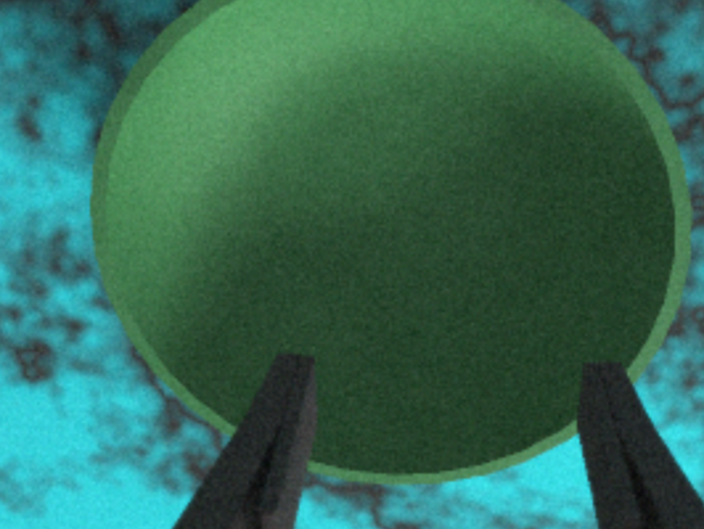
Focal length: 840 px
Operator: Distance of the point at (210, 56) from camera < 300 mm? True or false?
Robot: True
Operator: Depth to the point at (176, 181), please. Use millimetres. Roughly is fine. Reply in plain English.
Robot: Looks like 181 mm.
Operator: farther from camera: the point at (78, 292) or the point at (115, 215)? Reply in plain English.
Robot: That's the point at (78, 292).
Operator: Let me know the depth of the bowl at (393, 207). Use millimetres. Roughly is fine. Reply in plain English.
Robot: Estimated at 190 mm.
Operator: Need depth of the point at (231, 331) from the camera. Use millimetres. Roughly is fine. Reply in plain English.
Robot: The camera is 196 mm from the point at (231, 331).
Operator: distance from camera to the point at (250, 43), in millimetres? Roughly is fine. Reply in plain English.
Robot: The point at (250, 43) sits about 165 mm away.
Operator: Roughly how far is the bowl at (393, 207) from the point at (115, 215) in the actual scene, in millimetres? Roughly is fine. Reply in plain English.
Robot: About 60 mm, straight-line.
